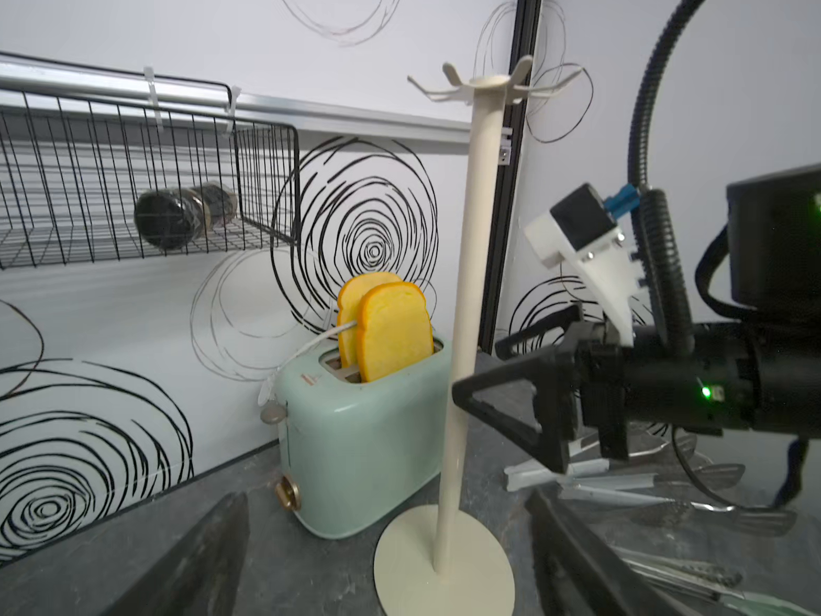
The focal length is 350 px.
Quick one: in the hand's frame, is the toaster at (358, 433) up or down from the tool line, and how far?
Down by 6.7 inches

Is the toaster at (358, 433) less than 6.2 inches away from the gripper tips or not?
Nope

